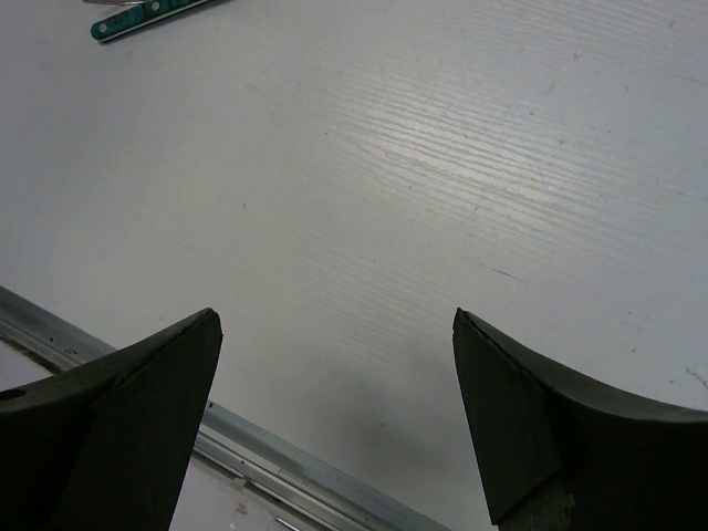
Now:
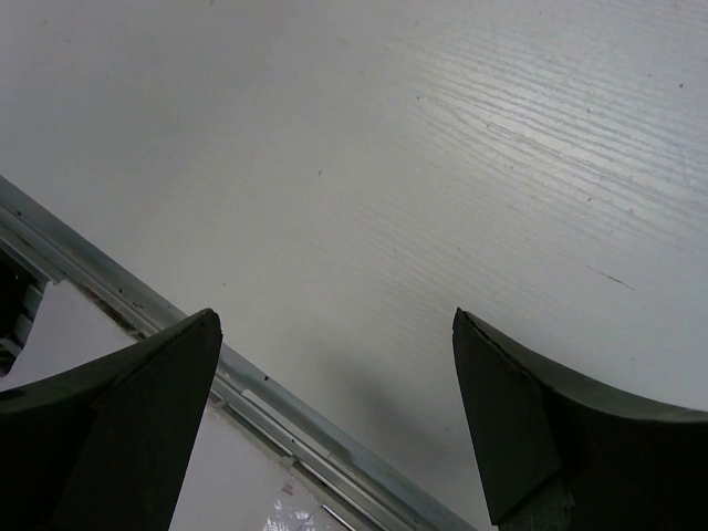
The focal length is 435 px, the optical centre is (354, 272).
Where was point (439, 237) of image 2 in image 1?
[356, 253]
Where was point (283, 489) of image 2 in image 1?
[237, 509]
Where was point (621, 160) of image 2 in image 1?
[495, 175]
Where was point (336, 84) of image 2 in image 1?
[252, 125]
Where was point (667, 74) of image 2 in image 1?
[520, 105]
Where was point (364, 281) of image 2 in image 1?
[294, 300]
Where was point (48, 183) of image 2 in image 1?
out of view
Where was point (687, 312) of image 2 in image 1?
[562, 293]
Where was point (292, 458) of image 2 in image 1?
[243, 479]
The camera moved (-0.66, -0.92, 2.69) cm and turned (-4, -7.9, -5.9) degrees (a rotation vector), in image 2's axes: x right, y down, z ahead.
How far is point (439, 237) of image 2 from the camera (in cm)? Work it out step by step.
In image 1: (356, 253)
Lens distortion: small
Without the rotation = (356, 253) rotated by (4, 7.9, 5.9) degrees = (420, 226)
Parallax in x = 420 − 439 = -19 px
Pixels from centre = 420 − 354 = 66 px
Depth = (focal length × move right − pixels from centre × move ahead) / parallax = (435 × (-0.66) − 66 × 2.69) / (-19) = (-287.1 − 177.54) / (-19) = -464.64 / (-19) = 24.5 cm
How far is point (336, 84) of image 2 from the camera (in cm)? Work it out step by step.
In image 1: (252, 125)
Lens distortion: small
Without the rotation = (252, 125) rotated by (4, 7.9, 5.9) degrees = (329, 87)
Parallax in x = 329 − 336 = -7 px, too small to triangulate
Depth by eye ≈ 26.0 cm
